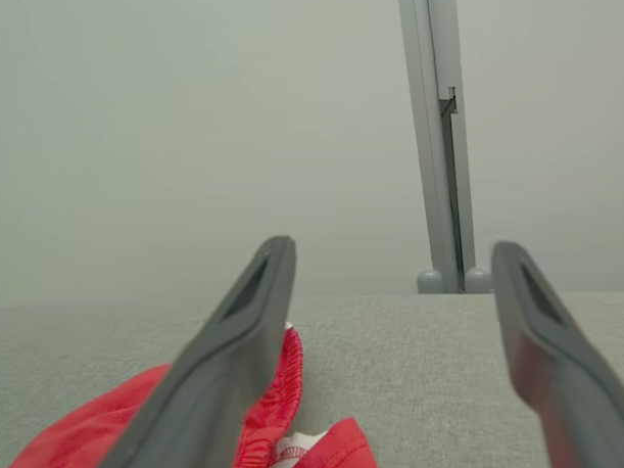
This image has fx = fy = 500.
<question>How far off is point (266, 157) from whoever took this picture? Use inches. A rough figure will do.</question>
<answer>29 inches.</answer>
<question>Please report the distance between the lens and point (142, 83). Use inches. A rough figure will do.</question>
<answer>30 inches.</answer>
<question>whats closer to the camera point (267, 271) or point (460, 348)</question>
<answer>Point (267, 271).</answer>
<question>What's the camera depth reading for point (366, 126)? Use inches. A rough figure will do.</question>
<answer>26 inches.</answer>
<question>What's the range from the camera to point (21, 144)? Use inches. A rough figure will do.</question>
<answer>35 inches.</answer>
<question>How far apart are point (460, 348) and point (266, 157) in real space, point to point? Use inches. A rough figure will do.</question>
<answer>19 inches.</answer>
<question>What's the distance from my viewpoint to point (366, 167)? Use inches. A rough figure will do.</question>
<answer>27 inches.</answer>
